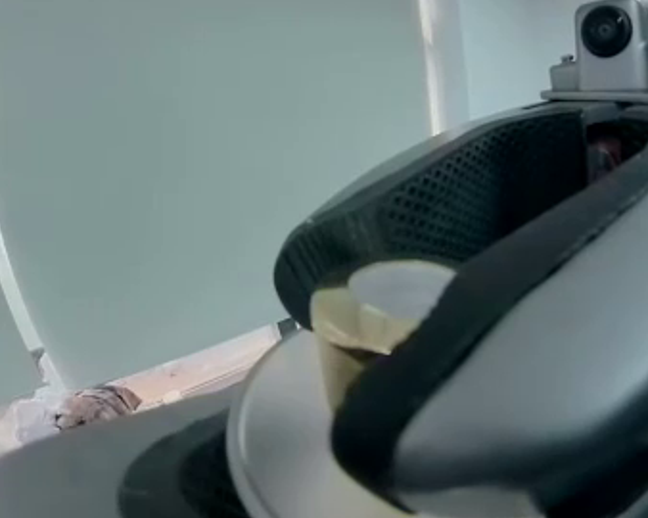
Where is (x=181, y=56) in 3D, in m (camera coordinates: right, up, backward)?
(-0.471, 0.605, -0.768)

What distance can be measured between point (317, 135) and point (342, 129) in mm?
113

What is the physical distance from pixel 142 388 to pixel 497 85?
2197mm

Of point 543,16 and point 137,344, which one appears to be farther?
point 543,16

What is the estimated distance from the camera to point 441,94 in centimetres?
122.3

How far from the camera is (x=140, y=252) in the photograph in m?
0.862

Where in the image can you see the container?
(305,469)

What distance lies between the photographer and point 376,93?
111.0cm

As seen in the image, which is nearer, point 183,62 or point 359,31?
point 183,62

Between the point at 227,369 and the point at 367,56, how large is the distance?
1.475 metres

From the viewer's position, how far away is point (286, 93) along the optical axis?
949 mm

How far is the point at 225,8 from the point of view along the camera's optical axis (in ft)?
2.543

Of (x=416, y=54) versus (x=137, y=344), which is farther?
(x=416, y=54)

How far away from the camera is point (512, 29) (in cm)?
119.8

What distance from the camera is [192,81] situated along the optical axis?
2.647ft

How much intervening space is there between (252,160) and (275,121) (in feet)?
0.518

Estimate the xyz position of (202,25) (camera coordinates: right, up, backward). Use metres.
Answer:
(-0.428, 0.723, -0.765)

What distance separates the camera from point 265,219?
102.8 cm
